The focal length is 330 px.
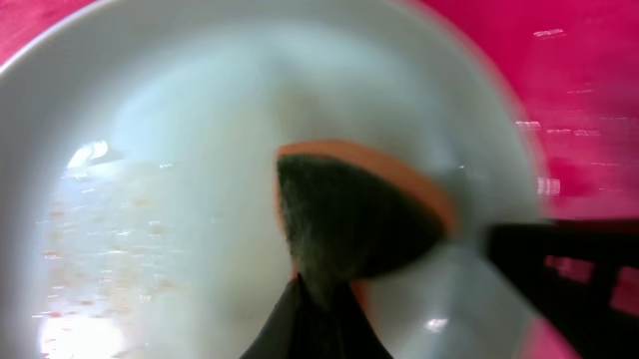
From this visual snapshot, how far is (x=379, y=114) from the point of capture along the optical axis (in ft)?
0.372

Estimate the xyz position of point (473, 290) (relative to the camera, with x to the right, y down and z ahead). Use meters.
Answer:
(0.060, 0.043, 0.125)

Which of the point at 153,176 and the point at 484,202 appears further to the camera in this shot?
the point at 484,202

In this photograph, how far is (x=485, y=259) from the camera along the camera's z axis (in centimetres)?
12.5

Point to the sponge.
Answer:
(355, 215)

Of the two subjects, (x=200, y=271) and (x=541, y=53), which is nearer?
(x=200, y=271)

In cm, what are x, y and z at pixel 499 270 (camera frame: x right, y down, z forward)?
(6.8, 3.4, 12.2)

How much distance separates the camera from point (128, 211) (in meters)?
0.099

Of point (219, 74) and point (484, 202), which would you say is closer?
point (219, 74)

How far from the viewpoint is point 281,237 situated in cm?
10.9

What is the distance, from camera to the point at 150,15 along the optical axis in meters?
0.093

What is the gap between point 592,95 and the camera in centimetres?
14.9

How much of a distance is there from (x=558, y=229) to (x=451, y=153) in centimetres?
4.2

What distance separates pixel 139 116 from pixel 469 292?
0.432 ft

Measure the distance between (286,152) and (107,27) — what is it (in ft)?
0.202

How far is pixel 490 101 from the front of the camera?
116 mm

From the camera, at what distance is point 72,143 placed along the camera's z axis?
9.3 cm

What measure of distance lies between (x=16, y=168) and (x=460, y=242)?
146 millimetres
